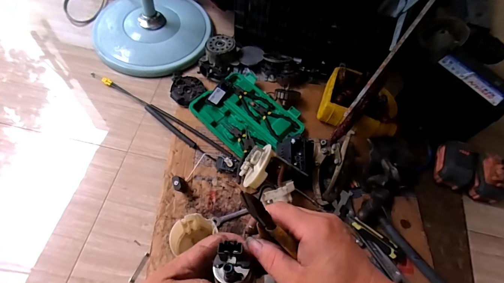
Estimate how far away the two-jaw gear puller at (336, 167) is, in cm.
78.4
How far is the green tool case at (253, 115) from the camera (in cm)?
87.6
